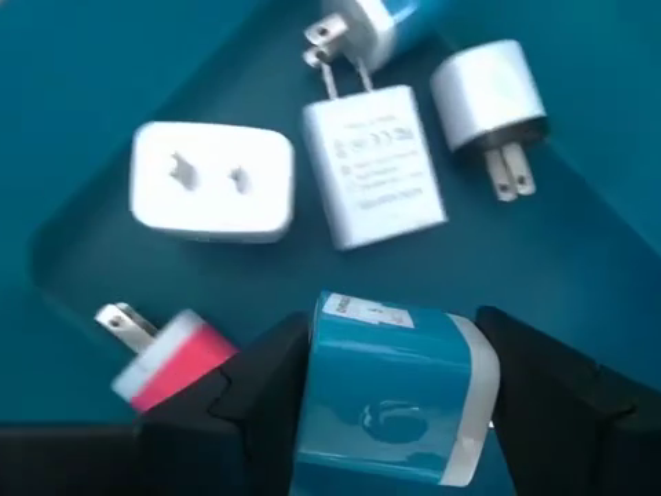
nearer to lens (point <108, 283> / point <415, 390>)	Point <415, 390>.
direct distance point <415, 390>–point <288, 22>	5.5 in.
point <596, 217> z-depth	7.1 in.
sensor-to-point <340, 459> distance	3.4 in.
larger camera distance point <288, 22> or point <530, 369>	Point <288, 22>.
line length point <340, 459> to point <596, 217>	6.1 in.
